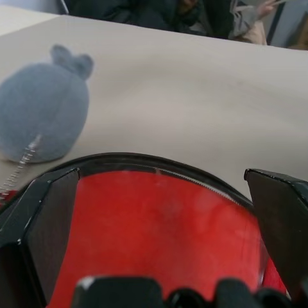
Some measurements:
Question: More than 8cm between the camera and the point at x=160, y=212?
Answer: Yes

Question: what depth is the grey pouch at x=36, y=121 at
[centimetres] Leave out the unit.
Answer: 19.5

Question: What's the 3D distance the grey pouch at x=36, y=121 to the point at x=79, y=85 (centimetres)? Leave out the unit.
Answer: 4.4

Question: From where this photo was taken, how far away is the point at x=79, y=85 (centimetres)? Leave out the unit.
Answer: 20.2

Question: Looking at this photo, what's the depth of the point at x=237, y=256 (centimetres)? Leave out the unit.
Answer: 15.7

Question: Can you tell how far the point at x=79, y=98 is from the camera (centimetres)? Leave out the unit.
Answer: 20.5

